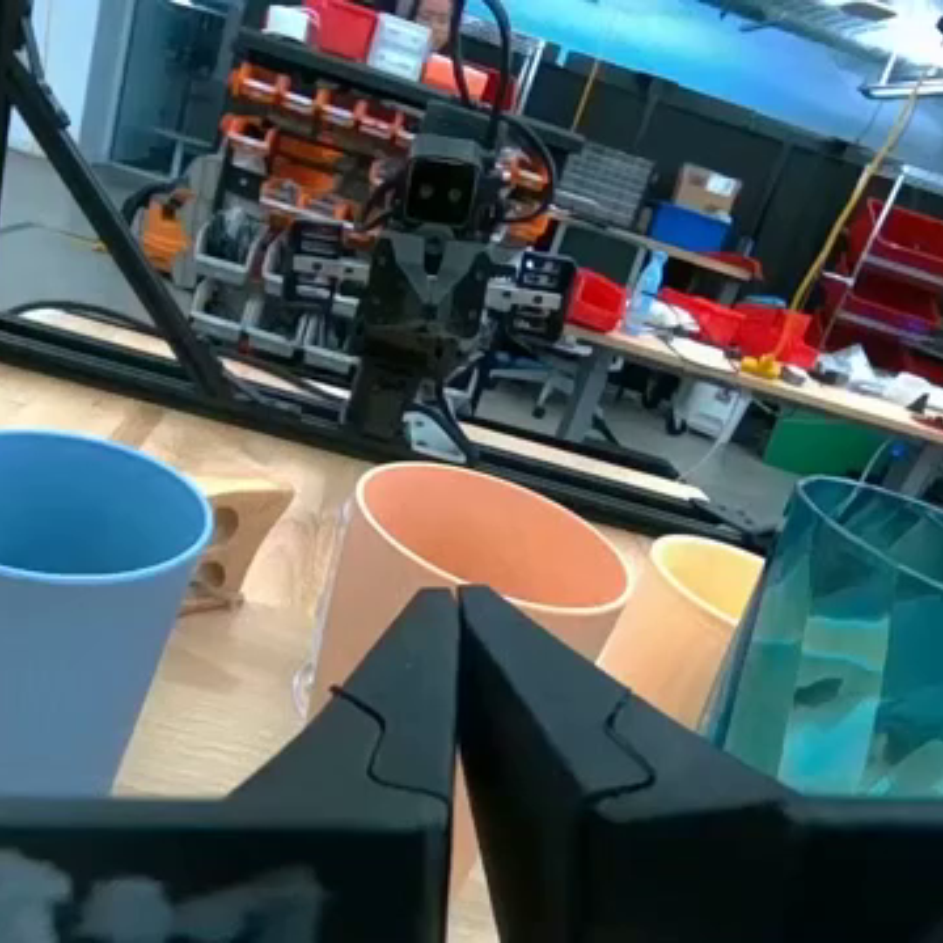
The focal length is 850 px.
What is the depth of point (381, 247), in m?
0.521
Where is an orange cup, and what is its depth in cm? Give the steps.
Pixel: (449, 527)
Endpoints: (328, 593), (603, 537)
Apparent size = √((603 - 328)² + (593 - 537)²) = 281 px
Actual size ≈ 8.0 cm
Distance = focal length · actual size / apparent size = 850 · 8.0 / 281 = 24.2 cm
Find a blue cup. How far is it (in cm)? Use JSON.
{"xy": [53, 527], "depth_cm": 26.3}
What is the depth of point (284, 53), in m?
2.117
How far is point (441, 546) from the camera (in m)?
0.261
